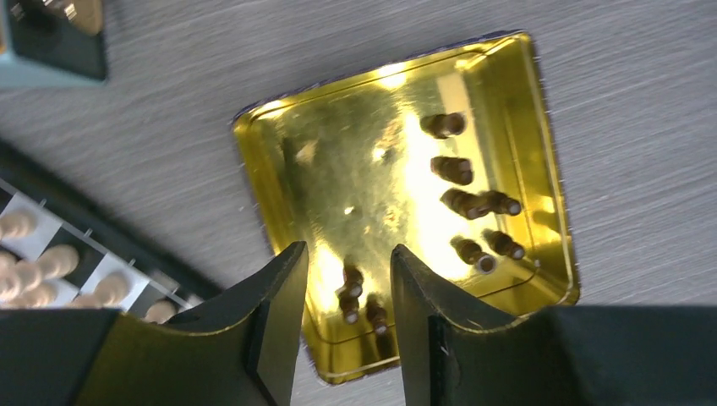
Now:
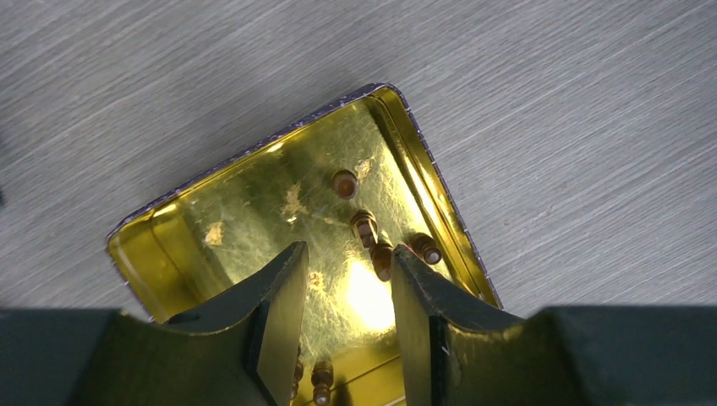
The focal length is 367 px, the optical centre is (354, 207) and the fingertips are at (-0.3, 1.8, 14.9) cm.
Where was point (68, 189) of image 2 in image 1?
[173, 80]
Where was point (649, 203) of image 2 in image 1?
[698, 207]
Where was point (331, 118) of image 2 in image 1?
[441, 64]
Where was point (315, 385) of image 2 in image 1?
[371, 318]
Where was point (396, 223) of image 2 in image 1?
[476, 177]
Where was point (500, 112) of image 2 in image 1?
[587, 95]
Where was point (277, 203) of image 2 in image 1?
[374, 134]
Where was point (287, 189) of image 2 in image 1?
[386, 122]
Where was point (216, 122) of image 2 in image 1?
[332, 45]
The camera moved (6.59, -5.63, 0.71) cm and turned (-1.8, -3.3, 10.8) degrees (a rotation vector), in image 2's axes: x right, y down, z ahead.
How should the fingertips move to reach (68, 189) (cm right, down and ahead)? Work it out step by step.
In image 1: (173, 80)
Lens distortion: small
Corrected for the turn = (173, 80) rotated by (1.8, 3.3, -10.8) degrees = (176, 105)
Disparity in x = 176 − 68 = 108 px
Pixels from centre = 176 − 354 = -178 px
Depth = (focal length × move right − pixels from centre × move ahead) ÷ disparity = (367 × 6.59 − (-178) × 0.71) ÷ 108 = (2418.53 − (-126.38)) ÷ 108 = 2544.91 ÷ 108 = 23.6 cm
Right of the camera ≈ -18.6 cm
Down from the camera ≈ -1.1 cm
Offset = (right, down, depth) − fingertips = (-18.6, -1.1, 23.6) − (-0.3, 1.8, 14.9) = (-18.3, -2.9, 8.7) cm
Between the fingers? no
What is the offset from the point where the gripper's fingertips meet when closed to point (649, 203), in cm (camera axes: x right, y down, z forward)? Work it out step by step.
In image 1: (698, 207)
Lens distortion: small
Corrected for the turn = (698, 207) rotated by (1.8, 3.3, -10.8) degrees = (733, 125)
Disparity in x = 733 − 649 = 84 px
Pixels from centre = 733 − 354 = 379 px
Depth = (focal length × move right − pixels from centre × move ahead) ÷ disparity = (367 × 6.59 − 379 × 0.71) ÷ 84 = (2418.53 − 269.09) ÷ 84 = 2149.44 ÷ 84 = 25.6 cm
Right of the camera ≈ 20.9 cm
Down from the camera ≈ -0.3 cm
Offset = (right, down, depth) − fingertips = (20.9, -0.3, 25.6) − (-0.3, 1.8, 14.9) = (21.2, -2.1, 10.7) cm
Between the fingers? no
